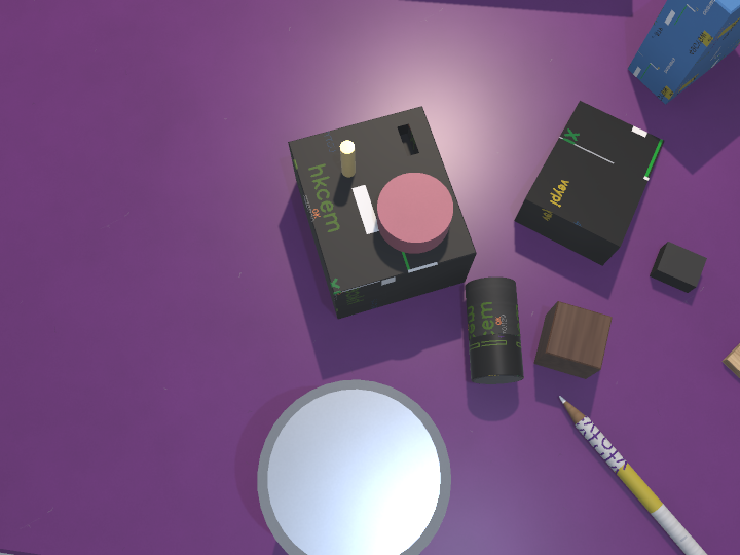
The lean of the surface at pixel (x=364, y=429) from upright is 90°.
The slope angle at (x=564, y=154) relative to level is 19°.
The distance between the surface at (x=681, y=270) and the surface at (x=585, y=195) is 6 cm.
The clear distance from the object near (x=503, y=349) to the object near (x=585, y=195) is 4 cm.
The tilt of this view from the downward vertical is 18°.
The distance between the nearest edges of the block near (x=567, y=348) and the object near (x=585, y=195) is 4 cm.
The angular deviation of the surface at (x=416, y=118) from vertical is 90°.
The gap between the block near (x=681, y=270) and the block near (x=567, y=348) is 4 cm.
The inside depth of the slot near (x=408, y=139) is 1 cm.
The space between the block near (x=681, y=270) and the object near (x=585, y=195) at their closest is 2 cm.
